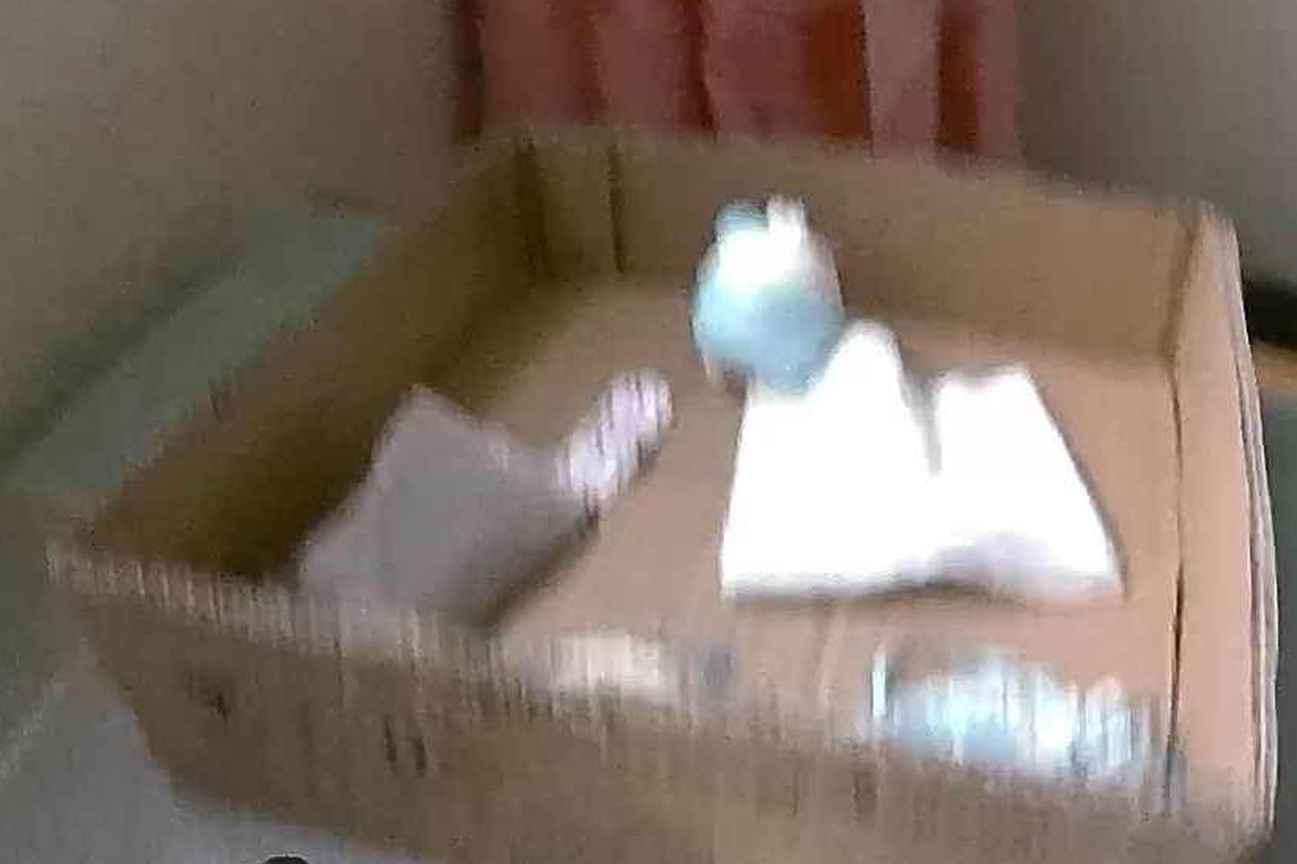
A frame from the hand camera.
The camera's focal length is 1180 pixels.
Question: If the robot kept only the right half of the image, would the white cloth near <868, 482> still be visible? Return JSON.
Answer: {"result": "yes"}

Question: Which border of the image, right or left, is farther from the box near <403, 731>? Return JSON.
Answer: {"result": "right"}

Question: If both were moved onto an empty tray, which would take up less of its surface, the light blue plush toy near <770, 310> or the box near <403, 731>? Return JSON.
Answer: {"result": "the light blue plush toy"}

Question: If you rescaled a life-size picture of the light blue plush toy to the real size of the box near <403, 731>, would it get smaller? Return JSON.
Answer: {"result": "no"}

